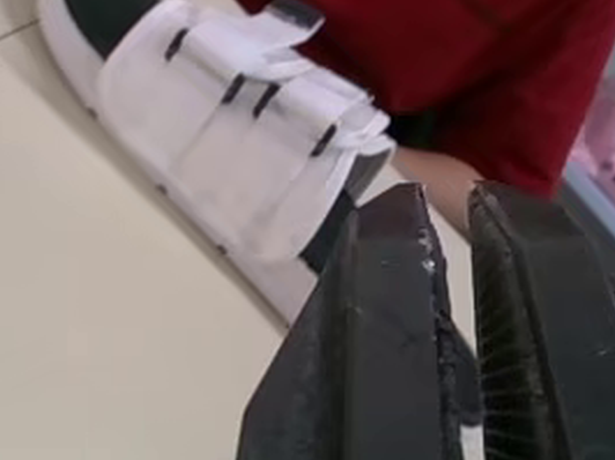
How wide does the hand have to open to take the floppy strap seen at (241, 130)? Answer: 10 cm
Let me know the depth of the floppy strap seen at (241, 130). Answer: 35 cm
